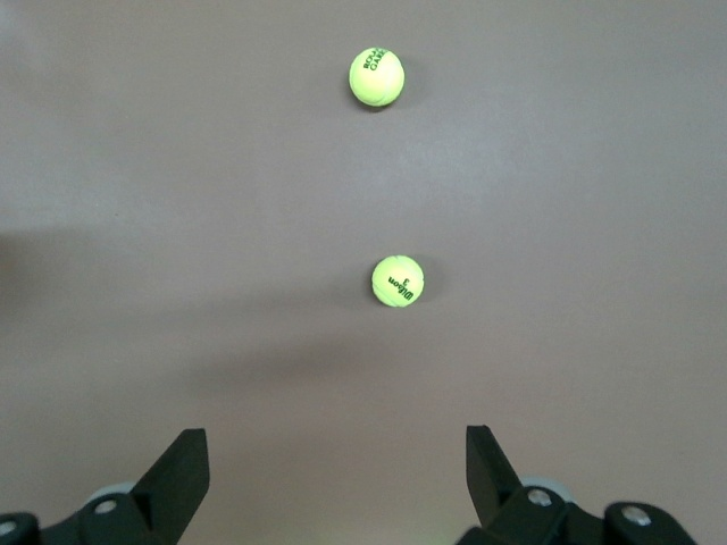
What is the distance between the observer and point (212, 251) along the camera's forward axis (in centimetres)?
62.0

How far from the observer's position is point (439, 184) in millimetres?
600

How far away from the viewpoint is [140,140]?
1.971ft

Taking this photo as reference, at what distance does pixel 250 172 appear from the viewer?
0.604 meters

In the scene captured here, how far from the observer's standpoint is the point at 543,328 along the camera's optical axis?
624 millimetres

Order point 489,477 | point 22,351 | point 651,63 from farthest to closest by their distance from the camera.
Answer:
point 22,351 → point 651,63 → point 489,477

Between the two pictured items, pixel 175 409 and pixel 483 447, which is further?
pixel 175 409

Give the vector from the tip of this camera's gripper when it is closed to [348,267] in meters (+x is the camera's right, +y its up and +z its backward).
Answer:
(-0.014, 0.069, -0.455)

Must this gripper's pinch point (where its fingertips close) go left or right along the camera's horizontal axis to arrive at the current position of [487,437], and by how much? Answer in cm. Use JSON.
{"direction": "right", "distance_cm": 4.9}

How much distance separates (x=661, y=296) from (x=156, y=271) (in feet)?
2.353

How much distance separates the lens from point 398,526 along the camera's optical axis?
0.672 metres

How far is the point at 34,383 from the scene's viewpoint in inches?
25.67

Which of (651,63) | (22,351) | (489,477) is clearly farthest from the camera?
(22,351)

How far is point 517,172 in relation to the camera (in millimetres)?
595

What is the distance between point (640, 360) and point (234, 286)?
0.591 meters

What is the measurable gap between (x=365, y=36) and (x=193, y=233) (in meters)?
0.354

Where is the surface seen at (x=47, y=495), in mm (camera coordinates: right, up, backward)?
(-495, -344, -677)

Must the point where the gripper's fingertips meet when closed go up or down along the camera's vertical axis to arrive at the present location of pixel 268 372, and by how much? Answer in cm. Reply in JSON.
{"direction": "down", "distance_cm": 8.5}

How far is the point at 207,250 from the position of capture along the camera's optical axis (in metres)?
0.620

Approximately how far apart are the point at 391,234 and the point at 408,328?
137mm

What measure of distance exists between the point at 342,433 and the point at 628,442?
424mm

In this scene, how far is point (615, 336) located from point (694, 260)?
149 mm

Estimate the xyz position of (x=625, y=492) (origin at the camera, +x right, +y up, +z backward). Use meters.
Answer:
(0.391, -0.329, -0.656)

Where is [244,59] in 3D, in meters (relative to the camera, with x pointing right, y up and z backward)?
(-0.162, 0.287, -0.583)

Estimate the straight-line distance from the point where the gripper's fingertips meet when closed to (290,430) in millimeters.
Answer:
530

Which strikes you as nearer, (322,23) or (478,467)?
(478,467)

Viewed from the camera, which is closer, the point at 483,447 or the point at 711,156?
the point at 483,447
